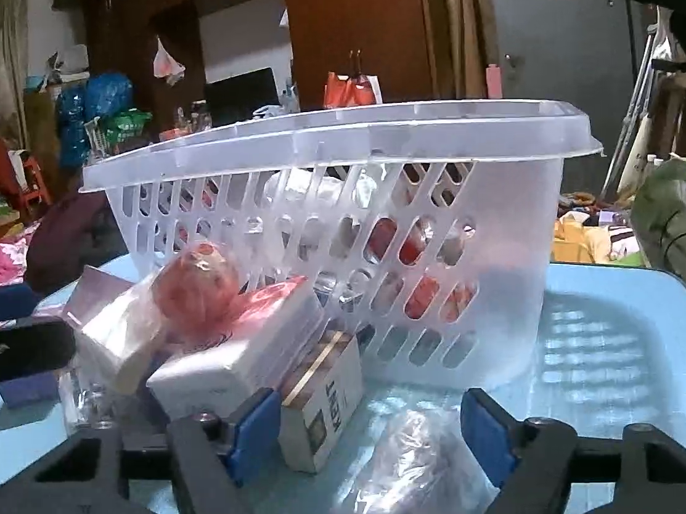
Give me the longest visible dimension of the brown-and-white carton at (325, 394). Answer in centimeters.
6.3

